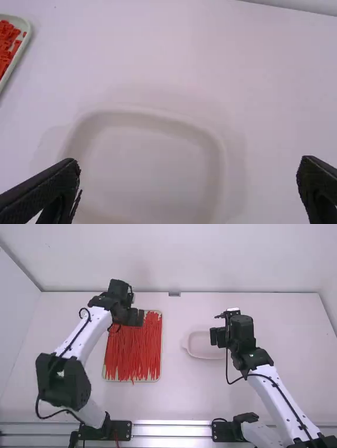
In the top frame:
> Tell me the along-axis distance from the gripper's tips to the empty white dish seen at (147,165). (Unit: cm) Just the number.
14.8
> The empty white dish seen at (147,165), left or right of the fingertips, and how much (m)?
left 0.054
